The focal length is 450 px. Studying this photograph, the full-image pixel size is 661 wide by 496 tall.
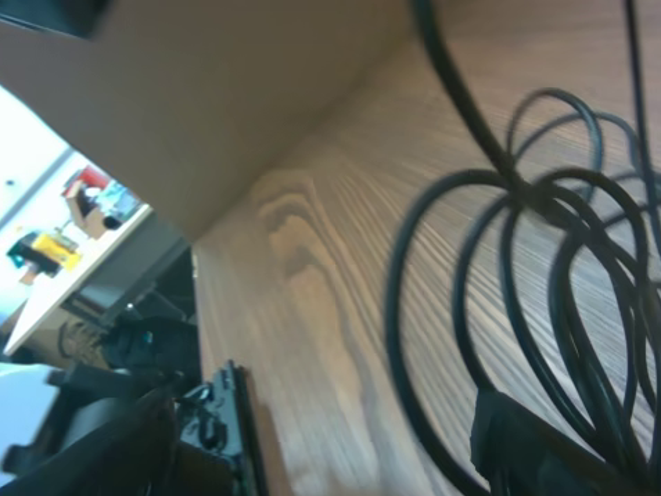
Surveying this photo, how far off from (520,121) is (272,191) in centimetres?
40.1

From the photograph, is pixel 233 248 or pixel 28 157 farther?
pixel 28 157

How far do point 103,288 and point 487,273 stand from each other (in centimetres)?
230.7

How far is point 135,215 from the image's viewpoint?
177.0 cm

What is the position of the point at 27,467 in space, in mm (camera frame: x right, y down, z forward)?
(-151, 109, 222)

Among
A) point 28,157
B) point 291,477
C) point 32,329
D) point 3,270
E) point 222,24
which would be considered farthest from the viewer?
point 3,270

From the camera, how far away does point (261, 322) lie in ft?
1.629

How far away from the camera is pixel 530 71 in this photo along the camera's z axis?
45.3 cm

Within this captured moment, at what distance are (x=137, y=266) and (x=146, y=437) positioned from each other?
2360mm

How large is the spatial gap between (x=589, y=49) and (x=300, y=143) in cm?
45.5

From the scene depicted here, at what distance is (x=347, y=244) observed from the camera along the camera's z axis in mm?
477

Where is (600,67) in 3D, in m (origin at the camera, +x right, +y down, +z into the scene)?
(0.236, -0.158, 0.387)

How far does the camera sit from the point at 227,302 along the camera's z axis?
1.890 feet

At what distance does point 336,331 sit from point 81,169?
195.2 centimetres

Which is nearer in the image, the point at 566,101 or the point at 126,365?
the point at 566,101

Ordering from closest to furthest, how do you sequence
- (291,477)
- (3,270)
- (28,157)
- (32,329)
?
(291,477) → (32,329) → (28,157) → (3,270)

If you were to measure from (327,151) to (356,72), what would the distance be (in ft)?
0.594

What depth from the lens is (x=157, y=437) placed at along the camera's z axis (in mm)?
83

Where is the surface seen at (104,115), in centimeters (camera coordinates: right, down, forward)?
(-33.9, -19.9, 67.0)

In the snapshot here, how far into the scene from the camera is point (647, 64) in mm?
353

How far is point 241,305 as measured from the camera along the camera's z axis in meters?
0.548

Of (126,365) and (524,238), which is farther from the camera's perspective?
(126,365)

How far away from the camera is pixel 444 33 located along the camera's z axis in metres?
0.651
